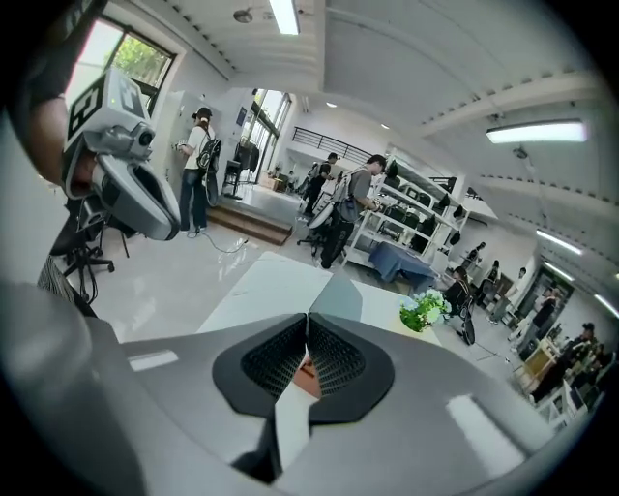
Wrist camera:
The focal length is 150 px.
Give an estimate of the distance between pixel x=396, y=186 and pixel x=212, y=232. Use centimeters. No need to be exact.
around 287 cm
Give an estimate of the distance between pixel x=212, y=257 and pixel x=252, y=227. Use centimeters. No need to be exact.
around 99 cm
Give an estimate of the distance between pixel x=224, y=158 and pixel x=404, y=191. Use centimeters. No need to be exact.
around 378 cm
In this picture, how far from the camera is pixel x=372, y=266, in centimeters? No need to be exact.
around 231 cm
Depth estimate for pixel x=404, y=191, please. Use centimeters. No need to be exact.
around 201 cm
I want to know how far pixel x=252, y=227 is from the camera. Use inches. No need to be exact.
around 93 in
